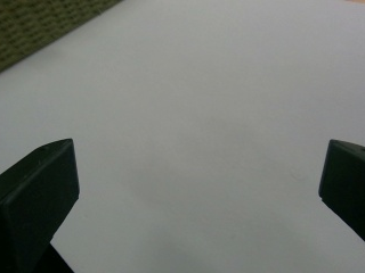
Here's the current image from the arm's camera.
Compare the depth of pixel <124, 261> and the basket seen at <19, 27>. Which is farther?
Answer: The basket seen at <19, 27>
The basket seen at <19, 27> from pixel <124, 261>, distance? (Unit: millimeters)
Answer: 370 mm
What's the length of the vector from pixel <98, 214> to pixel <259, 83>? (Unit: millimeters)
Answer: 228 mm
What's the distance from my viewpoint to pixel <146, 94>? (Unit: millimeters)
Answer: 308 mm
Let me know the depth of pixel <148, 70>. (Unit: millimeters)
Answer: 338 mm
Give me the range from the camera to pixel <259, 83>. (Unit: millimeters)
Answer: 299 mm
